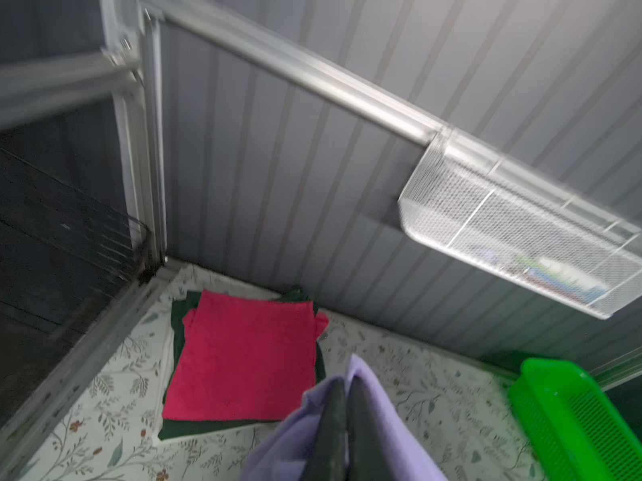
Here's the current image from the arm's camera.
lens-to-pixel (x=102, y=423) distance: 42 centimetres
camera range to the dark green t-shirt at (x=180, y=317): 50 centimetres
camera-nearest of the magenta t-shirt at (x=242, y=358) and pixel (x=515, y=250): Pixel (x=515, y=250)
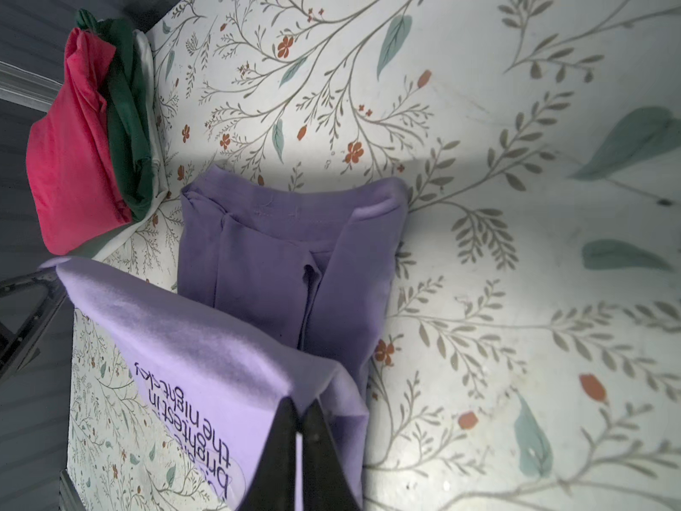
lens-to-shirt at (x=286, y=248) distance: 20 centimetres
camera range to pixel (x=347, y=469): 17 centimetres
camera-nearest of the dark green t-shirt at (x=129, y=120) and pixel (x=518, y=44): Pixel (x=518, y=44)
